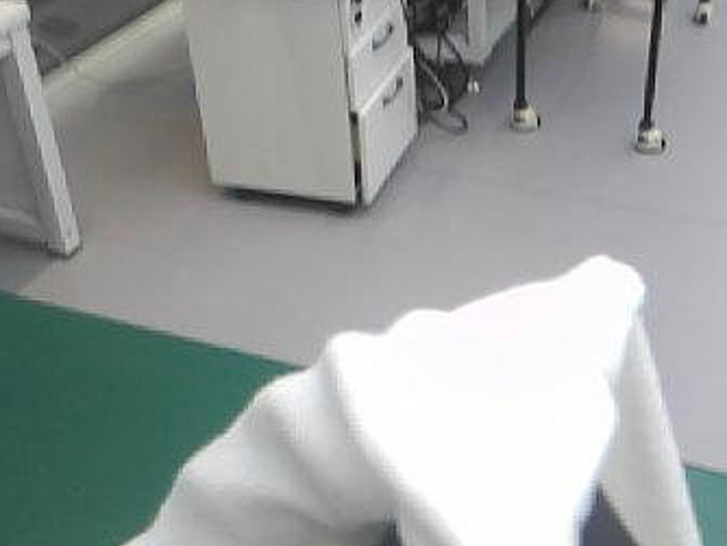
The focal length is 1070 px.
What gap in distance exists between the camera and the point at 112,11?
349.1cm

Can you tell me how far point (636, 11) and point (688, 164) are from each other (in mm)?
1040

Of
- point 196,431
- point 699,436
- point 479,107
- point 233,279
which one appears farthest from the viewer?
point 479,107

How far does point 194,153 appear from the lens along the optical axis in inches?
113.52

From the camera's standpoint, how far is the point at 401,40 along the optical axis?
104.67 inches

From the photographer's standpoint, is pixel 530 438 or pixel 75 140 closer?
pixel 530 438

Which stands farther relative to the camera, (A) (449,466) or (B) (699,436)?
(B) (699,436)

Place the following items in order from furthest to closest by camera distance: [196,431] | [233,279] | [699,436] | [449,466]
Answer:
[233,279], [699,436], [196,431], [449,466]

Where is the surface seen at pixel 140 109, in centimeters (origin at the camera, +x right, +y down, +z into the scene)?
(-61.9, -45.9, 310.5)

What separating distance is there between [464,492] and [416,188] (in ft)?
8.56

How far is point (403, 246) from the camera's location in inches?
97.04

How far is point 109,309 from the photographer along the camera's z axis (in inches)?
91.62

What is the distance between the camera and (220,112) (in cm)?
257.4

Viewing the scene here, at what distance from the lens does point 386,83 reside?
2.59m

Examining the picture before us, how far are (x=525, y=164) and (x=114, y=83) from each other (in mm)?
1262

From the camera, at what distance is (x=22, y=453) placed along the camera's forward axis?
2.883 ft

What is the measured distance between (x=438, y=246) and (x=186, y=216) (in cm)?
62.0

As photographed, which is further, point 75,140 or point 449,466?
point 75,140

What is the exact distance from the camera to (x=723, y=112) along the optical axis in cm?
292.8

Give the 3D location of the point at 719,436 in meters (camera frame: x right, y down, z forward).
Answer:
(0.639, 0.295, 1.887)

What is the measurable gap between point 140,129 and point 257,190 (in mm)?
490

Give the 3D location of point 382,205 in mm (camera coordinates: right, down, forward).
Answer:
(45, -165, 2624)

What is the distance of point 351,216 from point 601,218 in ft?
1.97
